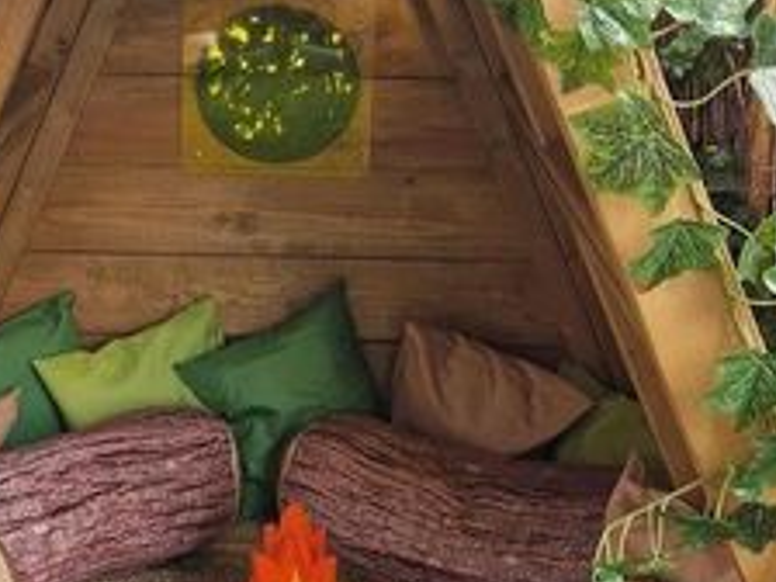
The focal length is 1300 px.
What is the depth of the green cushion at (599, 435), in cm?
240.8
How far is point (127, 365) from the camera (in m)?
2.633
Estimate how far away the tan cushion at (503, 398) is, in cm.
253.3
